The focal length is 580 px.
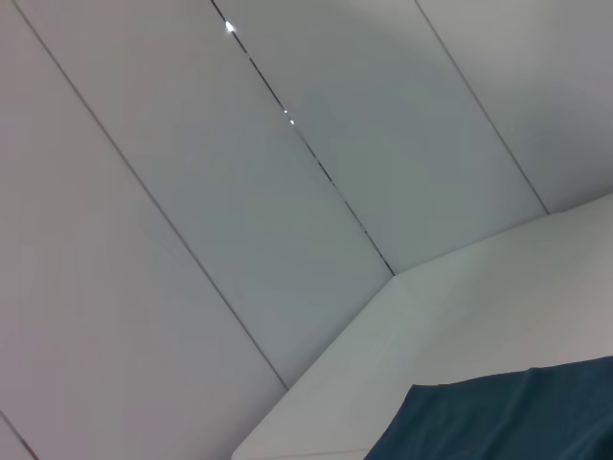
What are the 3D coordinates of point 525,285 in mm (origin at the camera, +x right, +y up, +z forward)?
(313, -76, 858)

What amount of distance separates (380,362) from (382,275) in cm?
42.4

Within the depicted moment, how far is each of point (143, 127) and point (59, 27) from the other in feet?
0.73

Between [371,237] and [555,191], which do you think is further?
[371,237]

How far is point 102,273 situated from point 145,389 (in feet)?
0.70

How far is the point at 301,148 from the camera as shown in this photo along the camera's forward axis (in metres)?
1.31

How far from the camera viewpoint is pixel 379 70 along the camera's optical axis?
1.12 meters

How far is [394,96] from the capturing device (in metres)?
1.14

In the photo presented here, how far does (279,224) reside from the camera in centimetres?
123.0

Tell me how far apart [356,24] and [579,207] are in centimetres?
52.4

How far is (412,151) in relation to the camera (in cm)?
117.6

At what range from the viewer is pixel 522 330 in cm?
73.3

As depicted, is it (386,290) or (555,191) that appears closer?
(555,191)

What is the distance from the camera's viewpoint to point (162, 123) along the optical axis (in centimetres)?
113.0

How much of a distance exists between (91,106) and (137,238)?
25.1cm

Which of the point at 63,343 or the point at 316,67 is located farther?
the point at 316,67

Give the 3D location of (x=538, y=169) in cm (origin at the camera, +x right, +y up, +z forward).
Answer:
(40.6, 11.5, 104.6)

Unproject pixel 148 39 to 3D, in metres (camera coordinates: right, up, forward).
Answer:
(-0.320, 0.380, 1.150)

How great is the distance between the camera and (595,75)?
0.91 meters

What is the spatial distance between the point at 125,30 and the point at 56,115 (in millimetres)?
228

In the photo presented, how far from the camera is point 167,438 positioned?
1019 millimetres
